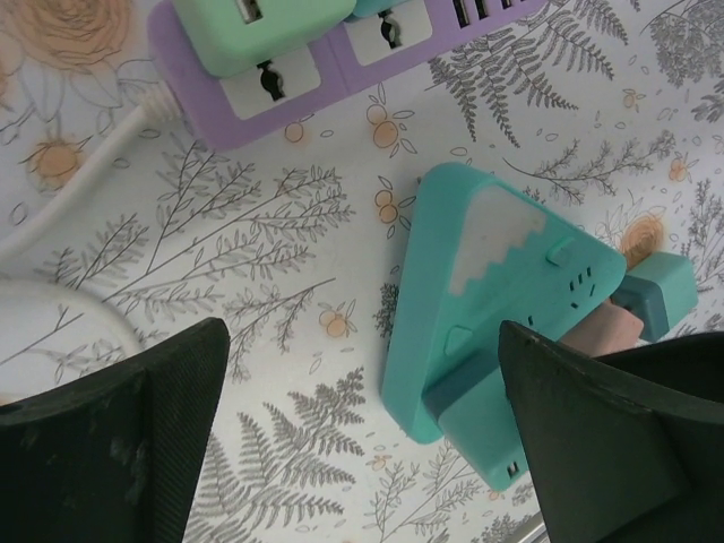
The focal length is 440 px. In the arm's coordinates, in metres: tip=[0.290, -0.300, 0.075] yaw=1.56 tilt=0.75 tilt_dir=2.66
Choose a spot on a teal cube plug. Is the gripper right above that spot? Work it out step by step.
Teal cube plug: pixel (657, 291)
Spot straight below the gripper: (307, 283)
Error right in the picture: about 0.210 m
Error up in the picture: about -0.020 m
Picture right, in the arm's axes = (cos(yaw), sin(yaw)) = (cos(1.56), sin(1.56)) = (0.011, 1.000)
Picture up, in the arm's axes = (-sin(yaw), cos(yaw)) = (-1.000, 0.011)
Move = error right * picture right + error up * picture up = 0.210 * (0.011, 1.000) + (-0.020) * (-1.000, 0.011) = (0.022, 0.210) m
Target = tip + move = (0.290, -0.300) + (0.022, 0.210) = (0.312, -0.090) m
Distance to move = sqrt(0.022^2 + 0.210^2) = 0.211 m
Lined up (within 0.02 m)? 0.211 >= 0.02, so no
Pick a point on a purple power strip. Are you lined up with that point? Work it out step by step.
Purple power strip: pixel (199, 93)
Spot straight below the gripper: (307, 283)
Error right in the picture: about -0.045 m
Error up in the picture: about 0.078 m
Picture right, in the arm's axes = (cos(yaw), sin(yaw)) = (cos(1.56), sin(1.56)) = (0.011, 1.000)
Picture up, in the arm's axes = (-sin(yaw), cos(yaw)) = (-1.000, 0.011)
Move = error right * picture right + error up * picture up = -0.045 * (0.011, 1.000) + 0.078 * (-1.000, 0.011) = (-0.078, -0.044) m
Target = tip + move = (0.290, -0.300) + (-0.078, -0.044) = (0.212, -0.344) m
Distance to move = sqrt((-0.078)^2 + (-0.044)^2) = 0.090 m
Lined up (within 0.02 m)? 0.090 >= 0.02, so no
